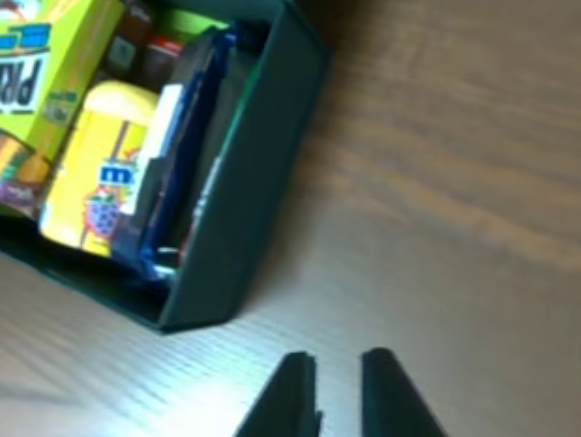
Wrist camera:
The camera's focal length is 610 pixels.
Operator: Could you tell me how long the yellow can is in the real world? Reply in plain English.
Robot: From one end to the other, the yellow can is roughly 91mm.
